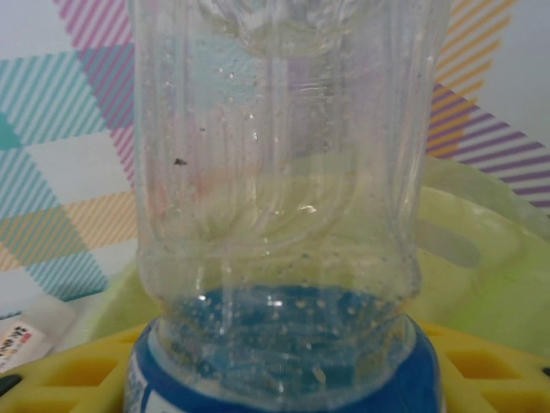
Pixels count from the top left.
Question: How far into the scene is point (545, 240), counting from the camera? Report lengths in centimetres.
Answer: 18.0 cm

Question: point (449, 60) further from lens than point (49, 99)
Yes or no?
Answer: no

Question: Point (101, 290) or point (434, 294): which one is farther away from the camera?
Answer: point (101, 290)

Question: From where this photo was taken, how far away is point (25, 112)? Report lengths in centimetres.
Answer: 34.2 cm

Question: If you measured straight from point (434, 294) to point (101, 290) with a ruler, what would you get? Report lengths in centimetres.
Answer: 49.0 cm

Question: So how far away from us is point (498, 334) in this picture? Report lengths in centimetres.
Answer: 22.1 cm

